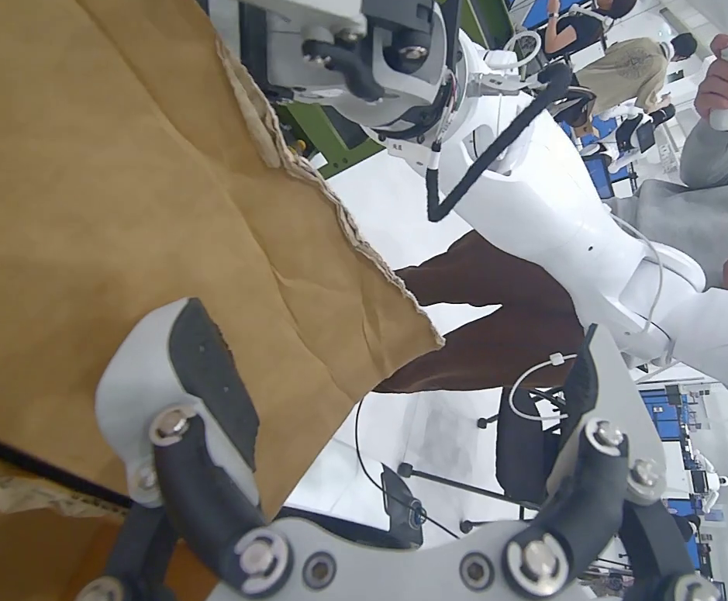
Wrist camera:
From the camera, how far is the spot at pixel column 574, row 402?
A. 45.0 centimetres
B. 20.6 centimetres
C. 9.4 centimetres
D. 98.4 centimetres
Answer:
C
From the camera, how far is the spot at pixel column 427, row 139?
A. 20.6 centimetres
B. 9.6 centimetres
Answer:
A
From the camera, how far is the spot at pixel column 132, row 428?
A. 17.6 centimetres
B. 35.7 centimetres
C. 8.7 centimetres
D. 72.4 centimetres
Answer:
C
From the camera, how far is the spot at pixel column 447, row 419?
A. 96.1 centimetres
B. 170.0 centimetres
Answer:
B
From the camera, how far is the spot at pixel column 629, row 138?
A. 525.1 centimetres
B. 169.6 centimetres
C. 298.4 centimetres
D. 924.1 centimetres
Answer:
C
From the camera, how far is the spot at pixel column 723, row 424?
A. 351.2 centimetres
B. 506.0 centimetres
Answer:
A
